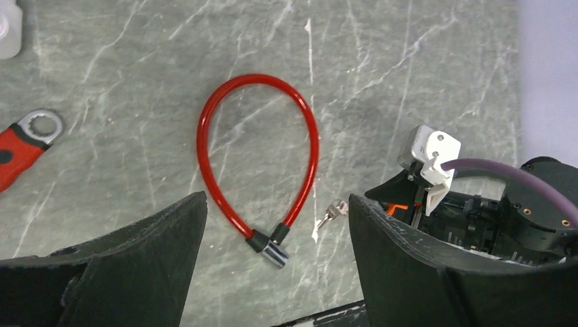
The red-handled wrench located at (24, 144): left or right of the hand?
left
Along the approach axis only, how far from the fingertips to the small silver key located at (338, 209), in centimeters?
14.9 centimeters
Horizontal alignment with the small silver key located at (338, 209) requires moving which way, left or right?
right
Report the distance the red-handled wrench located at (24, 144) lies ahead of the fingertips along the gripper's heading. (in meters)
0.101 meters
